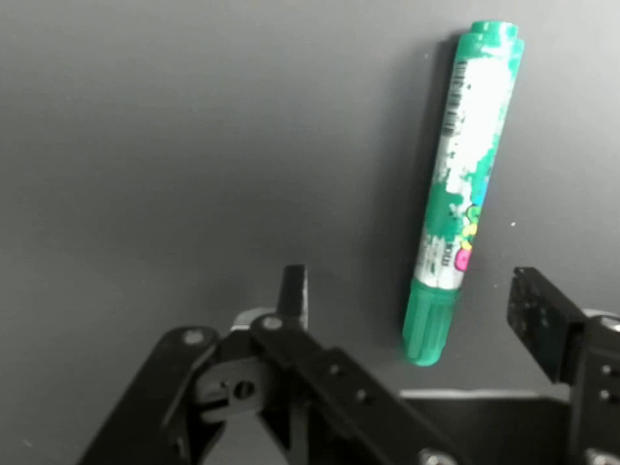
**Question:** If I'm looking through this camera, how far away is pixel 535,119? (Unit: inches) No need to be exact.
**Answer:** Pixel 535,119 sits about 6 in away.

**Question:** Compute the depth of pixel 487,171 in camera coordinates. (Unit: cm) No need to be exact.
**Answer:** It's about 16 cm away.

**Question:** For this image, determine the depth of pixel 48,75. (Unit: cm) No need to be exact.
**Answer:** Approximately 16 cm.

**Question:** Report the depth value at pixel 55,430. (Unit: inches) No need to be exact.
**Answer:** Approximately 8 in.

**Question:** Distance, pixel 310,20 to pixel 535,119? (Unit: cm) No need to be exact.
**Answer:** 8 cm or so.

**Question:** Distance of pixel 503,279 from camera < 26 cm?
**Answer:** yes

